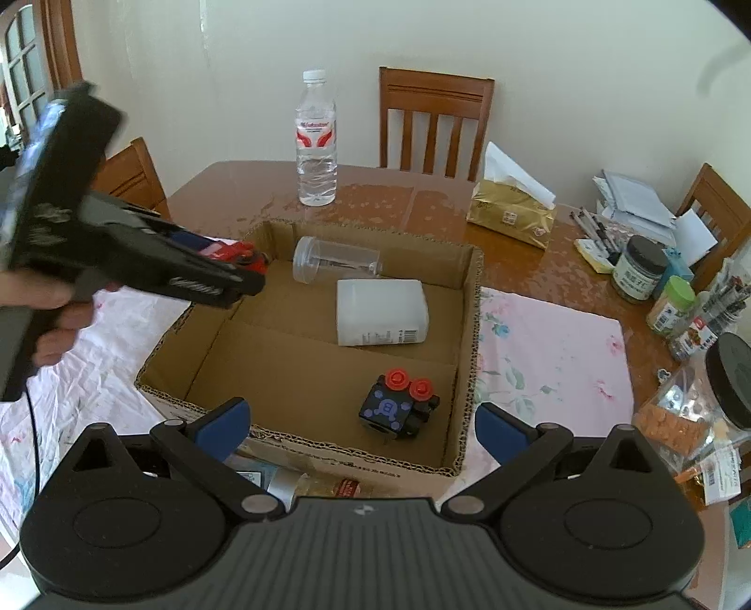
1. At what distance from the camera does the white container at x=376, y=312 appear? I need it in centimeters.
About 31.4 centimeters from the camera.
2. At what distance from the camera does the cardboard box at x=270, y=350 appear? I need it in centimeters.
About 33.2 centimeters from the camera.
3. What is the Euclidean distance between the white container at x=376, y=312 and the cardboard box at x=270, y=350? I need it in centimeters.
approx 11.1 centimeters
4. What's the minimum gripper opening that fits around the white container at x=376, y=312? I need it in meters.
Somewhere near 0.082 meters.
